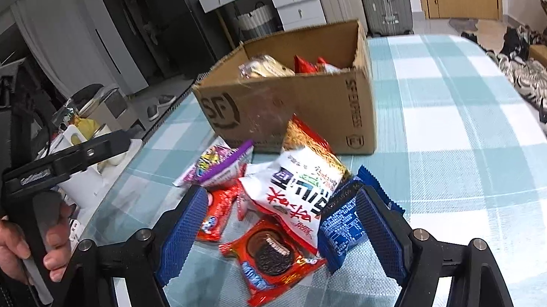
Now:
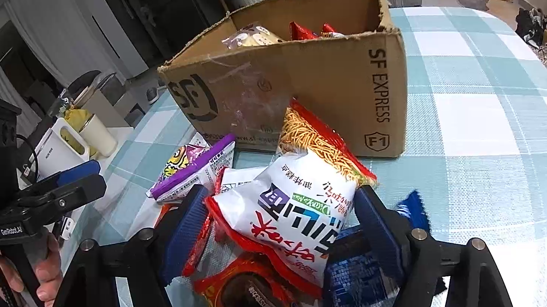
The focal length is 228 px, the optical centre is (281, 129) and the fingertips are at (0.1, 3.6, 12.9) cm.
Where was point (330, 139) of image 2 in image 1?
[319, 142]
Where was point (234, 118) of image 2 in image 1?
[252, 126]
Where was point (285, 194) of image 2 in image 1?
[290, 172]
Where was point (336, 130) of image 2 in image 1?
[323, 137]
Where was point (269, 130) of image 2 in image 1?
[278, 135]
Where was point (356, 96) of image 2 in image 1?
[338, 110]
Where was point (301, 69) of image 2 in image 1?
[303, 92]
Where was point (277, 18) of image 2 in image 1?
[281, 49]
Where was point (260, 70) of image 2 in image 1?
[275, 92]
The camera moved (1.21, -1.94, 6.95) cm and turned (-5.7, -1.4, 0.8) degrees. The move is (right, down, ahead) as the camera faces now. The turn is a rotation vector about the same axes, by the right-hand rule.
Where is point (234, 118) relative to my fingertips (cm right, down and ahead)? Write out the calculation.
Match in image 1: (252, 126)
Lens distortion: small
Without the rotation = (252, 126) rotated by (5.7, 1.4, -0.8) degrees = (257, 104)
Parallax in x = 257 - 234 = 23 px
Pixels from centre = 257 - 281 = -24 px
Depth = (focal length · move right - pixels from centre · move ahead) / parallax = (228 · 1.21 - (-24) · 6.95) / 23 = (275.88 - (-166.8)) / 23 = 442.68 / 23 = 19.2 cm
Right of the camera = (x - centre x) · depth / focal length = (234 - 281) · 19.2 / 228 = -4.0 cm
Down from the camera = (y - centre y) · depth / focal length = (118 - 129) · 19.2 / 228 = -0.9 cm
Offset = (right, down, depth) - fingertips = (-4.0, -0.9, 19.2) - (0.1, 3.6, 12.9) = (-4.1, -4.5, 6.3) cm
Would the fingertips close on that exact spot? no
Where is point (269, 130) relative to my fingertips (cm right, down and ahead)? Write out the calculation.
Match in image 1: (278, 135)
Lens distortion: small
Without the rotation = (278, 135) rotated by (5.7, 1.4, -0.8) degrees = (284, 112)
Parallax in y = 112 - 130 = -18 px
Pixels from centre = 112 - 129 = -17 px
Depth = (focal length · move down - pixels from centre · move ahead) / parallax = (228 · (-1.94) - (-17) · 6.95) / (-18) = (-442.32 - (-118.15)) / (-18) = -324.17 / (-18) = 18.0 cm
Right of the camera = (x - centre x) · depth / focal length = (269 - 281) · 18.0 / 228 = -0.9 cm
Down from the camera = (y - centre y) · depth / focal length = (130 - 129) · 18.0 / 228 = 0.1 cm
Offset = (right, down, depth) - fingertips = (-0.9, 0.1, 18.0) - (0.1, 3.6, 12.9) = (-1.0, -3.5, 5.1) cm
Would the fingertips close on that exact spot? no
